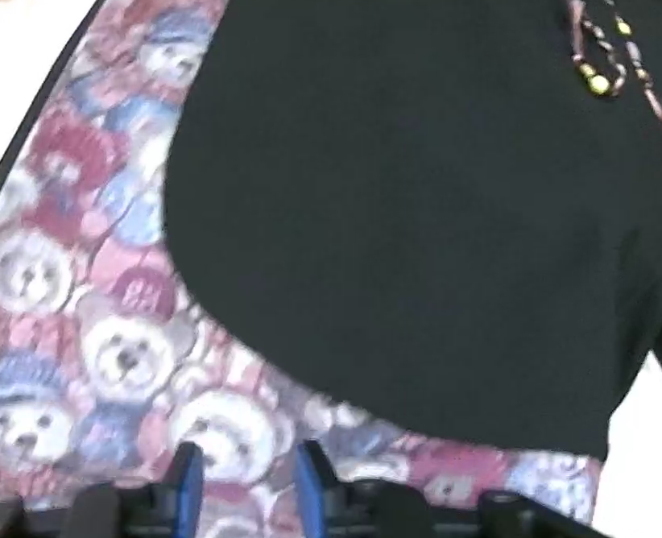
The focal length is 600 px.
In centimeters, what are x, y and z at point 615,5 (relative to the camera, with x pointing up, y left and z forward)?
(19.5, -21.5, 37.9)

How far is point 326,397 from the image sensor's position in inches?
8.87

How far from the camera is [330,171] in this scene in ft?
0.841

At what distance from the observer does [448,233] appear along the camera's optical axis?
0.265 m

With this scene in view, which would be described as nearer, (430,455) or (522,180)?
(430,455)

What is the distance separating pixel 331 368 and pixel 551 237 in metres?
0.131

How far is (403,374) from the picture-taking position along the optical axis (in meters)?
0.235

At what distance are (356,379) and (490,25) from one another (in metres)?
0.222

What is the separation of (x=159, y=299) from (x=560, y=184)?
0.209m

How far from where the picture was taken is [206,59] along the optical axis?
25.5 cm

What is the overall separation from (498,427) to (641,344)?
0.378 feet

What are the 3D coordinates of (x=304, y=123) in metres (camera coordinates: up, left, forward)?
(0.064, 0.011, 0.259)

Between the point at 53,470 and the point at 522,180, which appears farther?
the point at 522,180

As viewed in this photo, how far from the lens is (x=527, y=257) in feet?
0.886

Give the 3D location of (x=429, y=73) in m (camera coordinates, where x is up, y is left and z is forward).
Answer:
(0.100, -0.052, 0.294)

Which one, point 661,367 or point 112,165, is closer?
point 112,165

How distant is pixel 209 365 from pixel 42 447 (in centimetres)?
6.9

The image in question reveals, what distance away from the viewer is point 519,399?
0.234m

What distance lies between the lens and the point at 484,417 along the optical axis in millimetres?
230

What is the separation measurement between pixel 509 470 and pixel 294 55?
0.203m

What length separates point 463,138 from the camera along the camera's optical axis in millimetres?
287
